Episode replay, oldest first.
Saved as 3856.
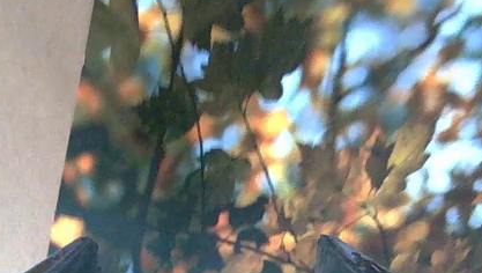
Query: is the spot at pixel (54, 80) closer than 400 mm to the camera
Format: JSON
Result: {"value": true}
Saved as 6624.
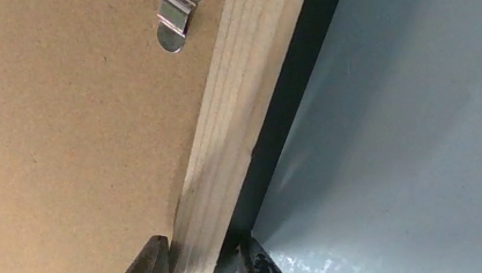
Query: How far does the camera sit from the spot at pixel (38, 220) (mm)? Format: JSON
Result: {"value_mm": 203}
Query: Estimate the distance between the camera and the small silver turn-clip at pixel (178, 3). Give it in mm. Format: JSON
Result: {"value_mm": 125}
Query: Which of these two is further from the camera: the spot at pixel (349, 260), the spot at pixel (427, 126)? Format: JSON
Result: {"value": "spot at pixel (349, 260)"}
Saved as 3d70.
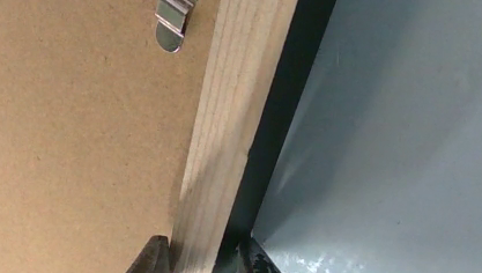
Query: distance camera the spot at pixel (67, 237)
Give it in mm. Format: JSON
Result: {"value_mm": 191}
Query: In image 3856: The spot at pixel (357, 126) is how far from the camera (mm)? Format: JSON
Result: {"value_mm": 171}
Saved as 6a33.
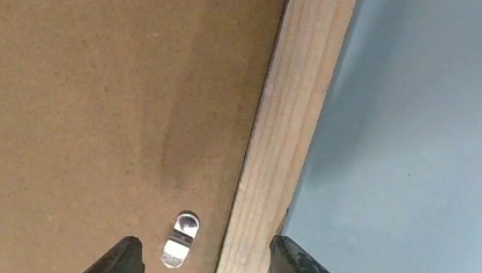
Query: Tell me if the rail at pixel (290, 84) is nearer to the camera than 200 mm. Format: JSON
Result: {"value": true}
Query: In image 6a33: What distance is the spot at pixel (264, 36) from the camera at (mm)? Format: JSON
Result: {"value_mm": 133}
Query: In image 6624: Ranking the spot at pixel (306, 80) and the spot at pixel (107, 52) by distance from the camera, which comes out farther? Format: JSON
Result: {"value": "spot at pixel (107, 52)"}
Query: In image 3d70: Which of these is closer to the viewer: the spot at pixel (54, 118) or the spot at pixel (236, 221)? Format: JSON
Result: {"value": "spot at pixel (236, 221)"}
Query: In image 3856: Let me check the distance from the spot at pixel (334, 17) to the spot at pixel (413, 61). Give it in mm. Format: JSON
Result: {"value_mm": 30}
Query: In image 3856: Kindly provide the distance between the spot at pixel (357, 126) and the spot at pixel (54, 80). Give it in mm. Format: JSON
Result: {"value_mm": 101}
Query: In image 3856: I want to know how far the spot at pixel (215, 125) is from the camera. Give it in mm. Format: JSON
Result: {"value_mm": 167}
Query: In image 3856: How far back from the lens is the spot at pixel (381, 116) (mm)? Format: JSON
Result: {"value_mm": 171}
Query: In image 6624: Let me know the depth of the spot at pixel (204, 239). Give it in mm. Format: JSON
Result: {"value_mm": 133}
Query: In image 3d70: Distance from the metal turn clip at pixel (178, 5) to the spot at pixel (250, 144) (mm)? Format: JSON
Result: {"value_mm": 38}
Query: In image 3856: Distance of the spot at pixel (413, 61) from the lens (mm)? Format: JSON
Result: {"value_mm": 167}
